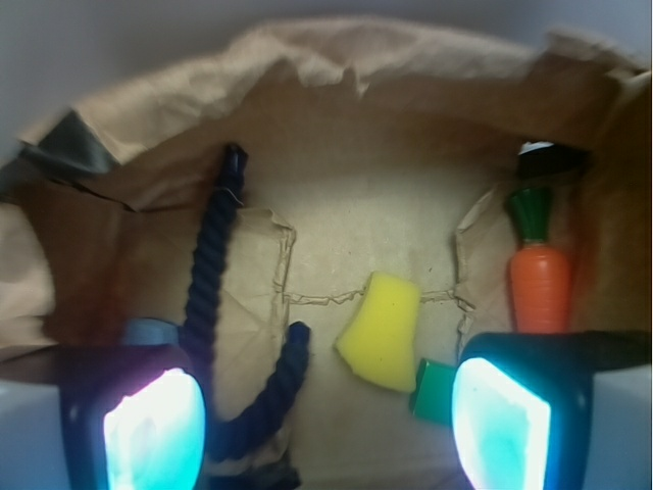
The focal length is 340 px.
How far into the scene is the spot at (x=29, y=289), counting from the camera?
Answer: 0.099 m.
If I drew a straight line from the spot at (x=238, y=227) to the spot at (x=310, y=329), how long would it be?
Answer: 0.074 m.
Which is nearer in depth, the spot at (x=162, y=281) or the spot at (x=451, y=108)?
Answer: The spot at (x=451, y=108).
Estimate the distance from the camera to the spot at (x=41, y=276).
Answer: 0.100 m.
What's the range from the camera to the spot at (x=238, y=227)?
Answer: 0.204 m.
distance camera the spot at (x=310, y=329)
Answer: 0.194 m.
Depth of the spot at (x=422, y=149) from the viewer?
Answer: 0.193 m.
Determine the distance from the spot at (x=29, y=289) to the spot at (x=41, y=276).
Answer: 0.006 m.
